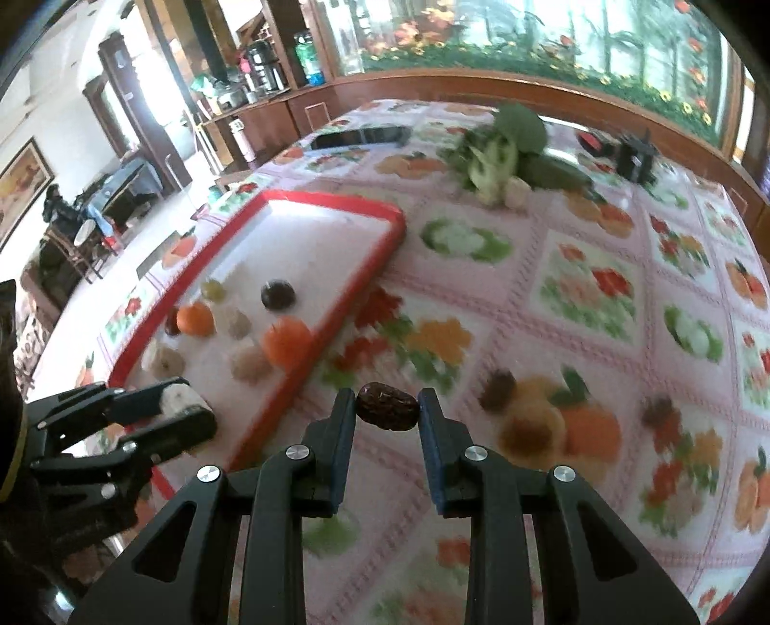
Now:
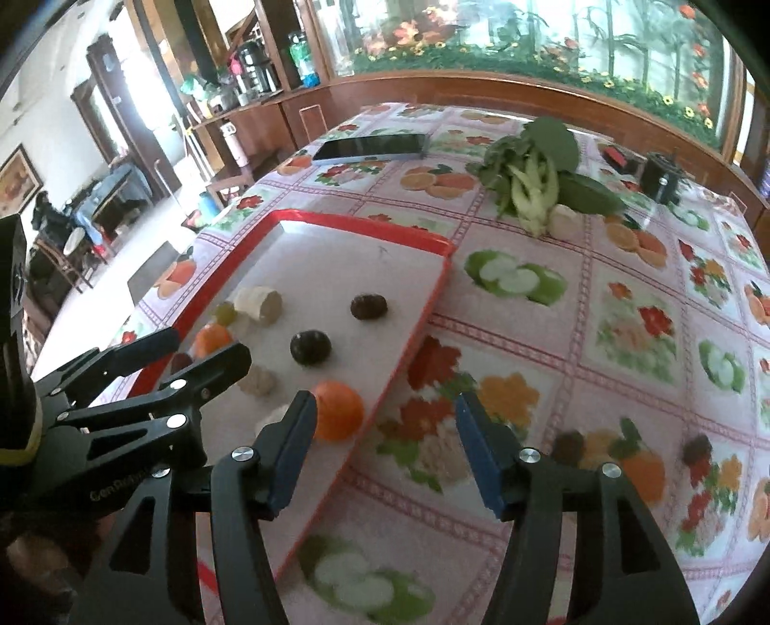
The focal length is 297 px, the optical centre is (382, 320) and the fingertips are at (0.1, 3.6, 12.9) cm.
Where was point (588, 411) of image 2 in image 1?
[526, 356]
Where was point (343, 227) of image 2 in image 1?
[319, 203]
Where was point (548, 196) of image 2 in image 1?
[504, 171]
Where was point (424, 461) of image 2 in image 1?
[360, 390]
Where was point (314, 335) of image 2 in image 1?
[280, 283]
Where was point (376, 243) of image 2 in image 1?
[342, 214]
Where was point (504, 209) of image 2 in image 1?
[464, 186]
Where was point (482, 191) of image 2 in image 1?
[447, 172]
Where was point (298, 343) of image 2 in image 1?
[266, 289]
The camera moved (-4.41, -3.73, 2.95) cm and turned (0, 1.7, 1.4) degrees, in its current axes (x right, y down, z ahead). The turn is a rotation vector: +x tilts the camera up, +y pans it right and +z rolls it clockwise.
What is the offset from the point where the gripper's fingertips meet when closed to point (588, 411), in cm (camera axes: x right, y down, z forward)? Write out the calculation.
Same point in image 1: (526, 356)
Lens distortion: too large to triangulate
Estimated depth ≈ 15.3 cm
Right of the camera ≈ 13.5 cm
Down from the camera ≈ 5.9 cm
From the fingertips = (right, down, depth) - fingertips = (13.5, 5.9, 15.3) - (0.1, 3.6, 12.9) = (13.4, 2.3, 2.4) cm
Between the fingers? no
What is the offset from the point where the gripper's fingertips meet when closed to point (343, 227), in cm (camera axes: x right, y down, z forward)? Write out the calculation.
Same point in image 1: (319, 203)
Lens distortion: too large to triangulate
Estimated depth ≈ 26.0 cm
Right of the camera ≈ -3.5 cm
Down from the camera ≈ -8.6 cm
From the fingertips = (right, down, depth) - fingertips = (-3.5, -8.6, 26.0) - (0.1, 3.6, 12.9) = (-3.6, -12.2, 13.1) cm
Between the fingers? no
